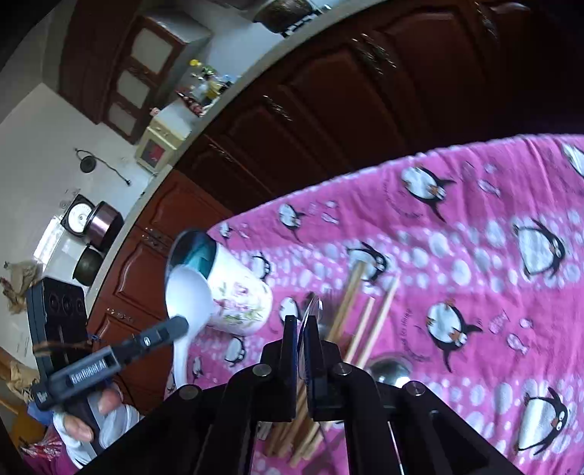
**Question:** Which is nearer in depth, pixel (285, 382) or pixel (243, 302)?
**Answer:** Pixel (285, 382).

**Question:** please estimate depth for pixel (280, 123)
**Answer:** 88.2cm.

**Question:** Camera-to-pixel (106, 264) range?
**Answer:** 89.5cm.

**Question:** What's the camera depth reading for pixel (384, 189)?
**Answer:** 23.7cm.

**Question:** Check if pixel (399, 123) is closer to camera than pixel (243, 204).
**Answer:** Yes.

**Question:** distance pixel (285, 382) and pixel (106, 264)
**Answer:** 123.5cm.

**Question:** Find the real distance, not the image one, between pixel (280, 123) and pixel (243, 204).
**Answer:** 64.9cm.

